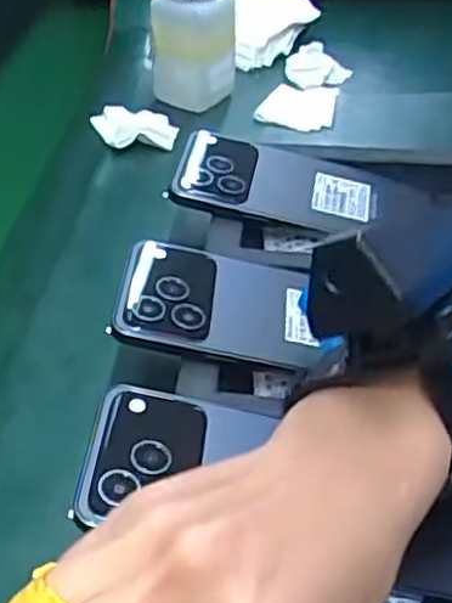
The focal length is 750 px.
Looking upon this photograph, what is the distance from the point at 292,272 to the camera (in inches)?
16.81

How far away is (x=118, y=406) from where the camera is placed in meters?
0.329

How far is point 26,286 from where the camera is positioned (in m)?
0.470

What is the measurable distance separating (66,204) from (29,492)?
0.811ft

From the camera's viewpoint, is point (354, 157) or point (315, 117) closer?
point (354, 157)

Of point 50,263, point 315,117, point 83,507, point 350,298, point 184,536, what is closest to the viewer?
point 184,536

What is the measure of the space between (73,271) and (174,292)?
116 millimetres

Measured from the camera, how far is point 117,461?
12.04 inches

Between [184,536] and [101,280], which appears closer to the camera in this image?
[184,536]

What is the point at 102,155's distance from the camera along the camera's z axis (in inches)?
22.87

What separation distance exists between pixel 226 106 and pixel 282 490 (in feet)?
1.564

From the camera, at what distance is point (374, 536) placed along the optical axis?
21.4cm

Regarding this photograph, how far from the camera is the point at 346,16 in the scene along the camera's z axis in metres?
0.739

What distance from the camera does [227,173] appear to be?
1.575 feet

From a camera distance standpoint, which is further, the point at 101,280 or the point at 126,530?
the point at 101,280

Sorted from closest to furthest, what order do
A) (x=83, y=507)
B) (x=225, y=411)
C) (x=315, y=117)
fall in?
(x=83, y=507) < (x=225, y=411) < (x=315, y=117)

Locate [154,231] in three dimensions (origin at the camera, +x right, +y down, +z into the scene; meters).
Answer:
(-0.047, -0.044, 0.501)

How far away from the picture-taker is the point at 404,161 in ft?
1.711

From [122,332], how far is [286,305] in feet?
0.305

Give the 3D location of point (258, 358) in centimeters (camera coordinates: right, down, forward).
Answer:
(1.5, 2.9, 37.2)

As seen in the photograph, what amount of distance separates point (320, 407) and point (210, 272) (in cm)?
16.8

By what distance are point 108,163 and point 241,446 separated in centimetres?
30.4

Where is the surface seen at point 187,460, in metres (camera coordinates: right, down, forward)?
(-0.016, 0.068, 0.315)
